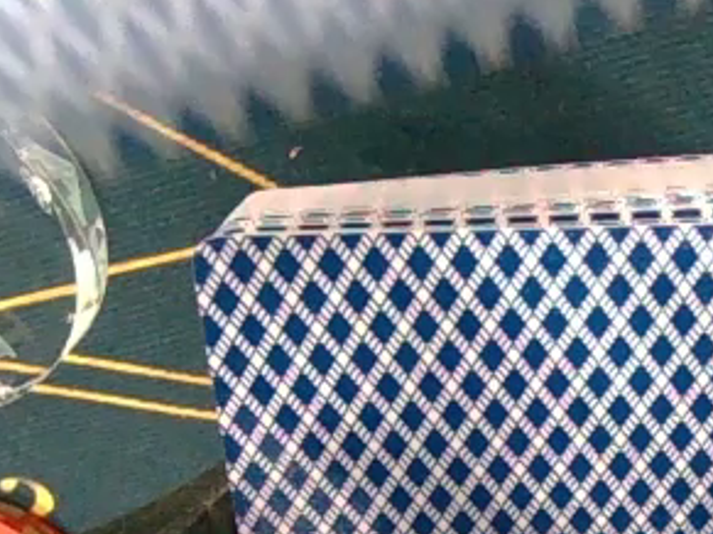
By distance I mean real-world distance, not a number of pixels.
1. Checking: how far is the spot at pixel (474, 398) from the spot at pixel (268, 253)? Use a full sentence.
The direct distance between the spot at pixel (474, 398) and the spot at pixel (268, 253) works out to 2.3 cm.
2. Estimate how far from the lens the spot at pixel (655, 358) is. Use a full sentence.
The photo places the spot at pixel (655, 358) at a depth of 9.5 cm.
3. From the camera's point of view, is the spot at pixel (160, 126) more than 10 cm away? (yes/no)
Yes.
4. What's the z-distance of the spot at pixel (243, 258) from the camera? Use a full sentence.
The spot at pixel (243, 258) lies at roughly 10.1 cm from the camera.
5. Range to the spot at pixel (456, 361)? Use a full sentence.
The depth at the spot at pixel (456, 361) is 9.8 cm.
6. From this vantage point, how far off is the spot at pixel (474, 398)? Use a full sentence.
In this image, the depth of the spot at pixel (474, 398) is roughly 9.9 cm.
